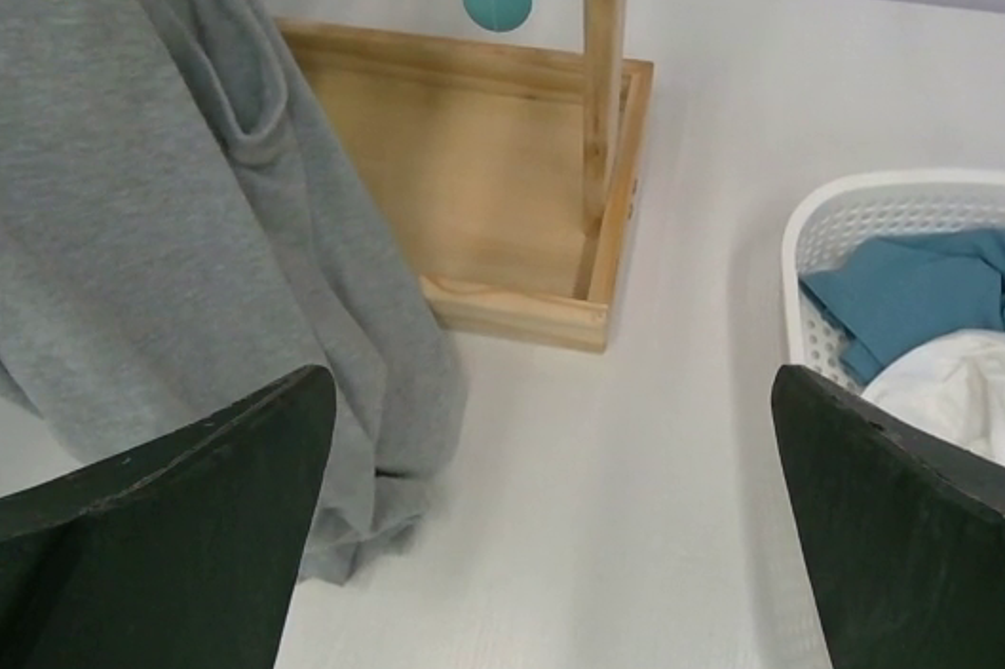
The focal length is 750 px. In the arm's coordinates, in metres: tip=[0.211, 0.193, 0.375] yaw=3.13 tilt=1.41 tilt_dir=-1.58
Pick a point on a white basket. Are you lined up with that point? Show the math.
White basket: pixel (855, 210)
Where the gripper would land if lowered straight down: (582, 607)
Gap right in the picture ≈ 0.194 m
Gap up in the picture ≈ 0.244 m
Picture right, in the arm's axes = (cos(yaw), sin(yaw)) = (cos(3.13), sin(3.13)) = (-1.000, 0.012)
Picture up, in the arm's axes = (-sin(yaw), cos(yaw)) = (-0.012, -1.000)
Move = gap right * picture right + gap up * picture up = 0.194 * (-1.000, 0.012) + 0.244 * (-0.012, -1.000) = (-0.197, -0.242) m
Goal = tip + move = (0.211, 0.193) + (-0.197, -0.242) = (0.014, -0.049) m
Length of the move = sqrt((-0.197)^2 + (-0.242)^2) = 0.312 m
Lined up (within 0.02 m)? 0.312 >= 0.02, so no
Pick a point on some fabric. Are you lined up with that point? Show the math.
Fabric: pixel (981, 390)
Where the gripper would land if lowered straight down: (582, 607)
Gap right in the picture ≈ 0.258 m
Gap up in the picture ≈ 0.120 m
Picture right, in the arm's axes = (cos(yaw), sin(yaw)) = (cos(3.13), sin(3.13)) = (-1.000, 0.012)
Picture up, in the arm's axes = (-sin(yaw), cos(yaw)) = (-0.012, -1.000)
Move = gap right * picture right + gap up * picture up = 0.258 * (-1.000, 0.012) + 0.120 * (-0.012, -1.000) = (-0.259, -0.117) m
Goal = tip + move = (0.211, 0.193) + (-0.259, -0.117) = (-0.048, 0.076) m
Length of the move = sqrt((-0.259)^2 + (-0.117)^2) = 0.284 m
Lined up (within 0.02 m)? 0.284 >= 0.02, so no
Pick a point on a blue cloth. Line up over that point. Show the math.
Blue cloth: pixel (905, 291)
Where the gripper would land if lowered straight down: (582, 607)
Gap right in the picture ≈ 0.229 m
Gap up in the picture ≈ 0.197 m
Picture right, in the arm's axes = (cos(yaw), sin(yaw)) = (cos(3.13), sin(3.13)) = (-1.000, 0.012)
Picture up, in the arm's axes = (-sin(yaw), cos(yaw)) = (-0.012, -1.000)
Move = gap right * picture right + gap up * picture up = 0.229 * (-1.000, 0.012) + 0.197 * (-0.012, -1.000) = (-0.231, -0.194) m
Goal = tip + move = (0.211, 0.193) + (-0.231, -0.194) = (-0.020, -0.001) m
Length of the move = sqrt((-0.231)^2 + (-0.194)^2) = 0.302 m
Lined up to begin with (within 0.02 m)? 0.302 >= 0.02, so no
